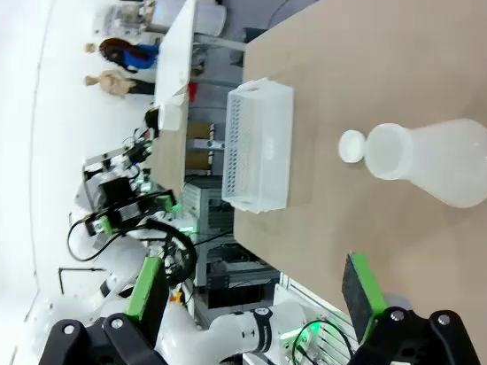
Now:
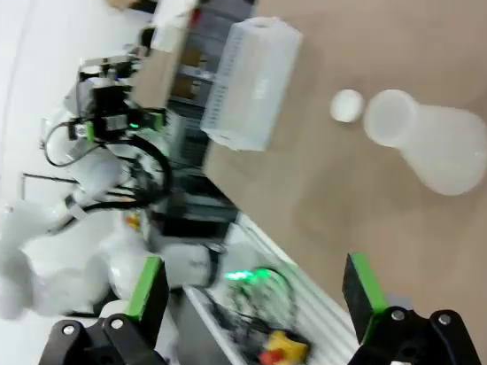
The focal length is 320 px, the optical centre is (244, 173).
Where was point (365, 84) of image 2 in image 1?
[365, 119]
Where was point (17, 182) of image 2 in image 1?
[53, 278]
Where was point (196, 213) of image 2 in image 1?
[237, 280]
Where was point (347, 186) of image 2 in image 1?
[372, 224]
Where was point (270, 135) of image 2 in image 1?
[288, 192]
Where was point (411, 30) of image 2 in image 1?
[393, 54]
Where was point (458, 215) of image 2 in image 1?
[483, 223]
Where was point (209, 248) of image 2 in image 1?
[257, 313]
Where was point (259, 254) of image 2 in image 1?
[307, 309]
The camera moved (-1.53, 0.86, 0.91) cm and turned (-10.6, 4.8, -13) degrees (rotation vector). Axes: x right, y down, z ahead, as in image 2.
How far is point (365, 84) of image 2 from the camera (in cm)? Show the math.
In image 1: (365, 119)
Lens distortion: too large to triangulate
Depth by eye ~ 47.2 cm
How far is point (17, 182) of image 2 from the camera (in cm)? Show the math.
In image 1: (53, 278)
Lens distortion: too large to triangulate
Depth by eye ~ 396.3 cm
